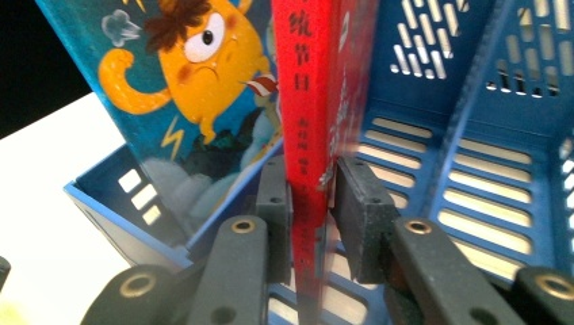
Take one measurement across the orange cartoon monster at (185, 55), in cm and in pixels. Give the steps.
Physical span ≈ 7.3 cm
Opposite edges: (147, 23), (236, 97)
Span in the image = √((236 − 147)² + (97 − 23)²) = 116 px
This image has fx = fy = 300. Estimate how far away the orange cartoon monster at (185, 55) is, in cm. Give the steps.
Depth = focal length × physical span / span in the image = 300 × 7.3 / 116 = 18.9 cm
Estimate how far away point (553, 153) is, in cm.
24.4
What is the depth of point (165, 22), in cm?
15.8
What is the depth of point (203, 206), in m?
0.218
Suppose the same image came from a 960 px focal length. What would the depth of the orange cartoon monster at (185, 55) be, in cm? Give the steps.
Depth = focal length × physical span / span in the image = 960 × 7.3 / 116 = 60.4 cm
